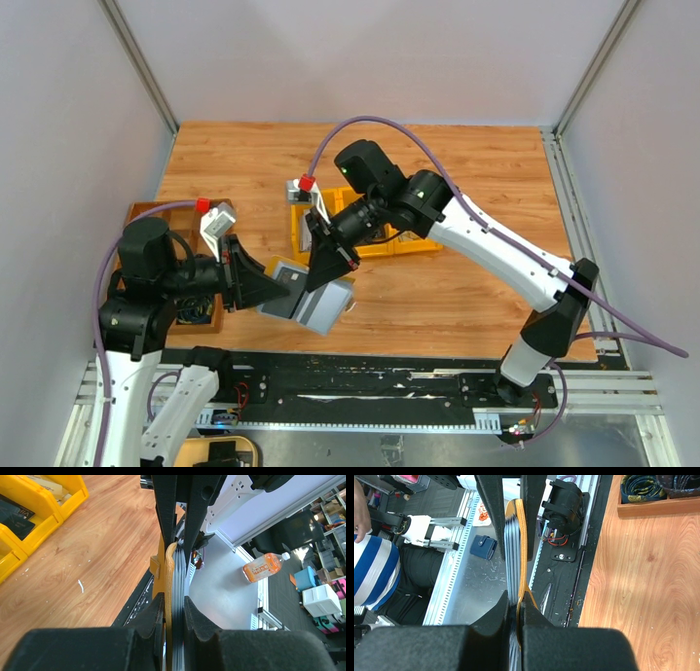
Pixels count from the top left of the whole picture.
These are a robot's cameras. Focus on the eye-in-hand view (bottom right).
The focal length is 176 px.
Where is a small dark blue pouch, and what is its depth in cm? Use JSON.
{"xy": [483, 546], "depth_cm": 61.1}
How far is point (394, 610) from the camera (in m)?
0.878
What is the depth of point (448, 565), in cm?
73.4
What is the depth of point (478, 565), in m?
0.637
